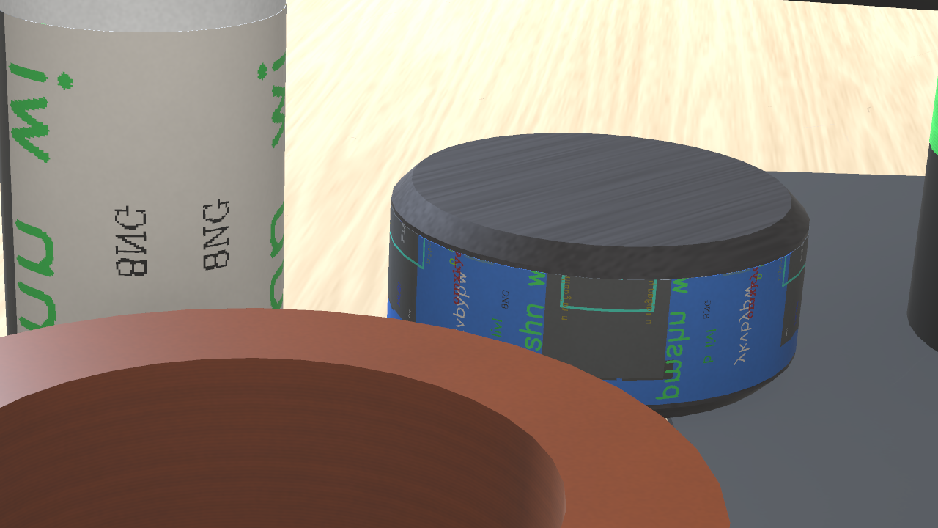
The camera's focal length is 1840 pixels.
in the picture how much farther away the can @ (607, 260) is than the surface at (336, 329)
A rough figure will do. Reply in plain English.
The difference in camera distance, the can @ (607, 260) minus the surface at (336, 329), is 0.07 m.
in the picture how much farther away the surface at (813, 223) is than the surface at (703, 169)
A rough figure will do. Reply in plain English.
The difference in camera distance, the surface at (813, 223) minus the surface at (703, 169), is 0.08 m.
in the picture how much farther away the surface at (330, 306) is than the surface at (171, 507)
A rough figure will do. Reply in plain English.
The difference in camera distance, the surface at (330, 306) minus the surface at (171, 507), is 0.15 m.
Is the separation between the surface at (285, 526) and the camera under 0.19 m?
no
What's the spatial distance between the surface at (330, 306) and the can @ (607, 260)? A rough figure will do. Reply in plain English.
Straight-line distance, the surface at (330, 306) to the can @ (607, 260): 0.09 m.
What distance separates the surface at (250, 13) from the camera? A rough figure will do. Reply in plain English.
From the viewpoint of this photo, the surface at (250, 13) is 0.28 m away.
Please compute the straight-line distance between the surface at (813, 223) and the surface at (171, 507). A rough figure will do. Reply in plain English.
distance from the surface at (813, 223) to the surface at (171, 507) is roughly 0.25 m
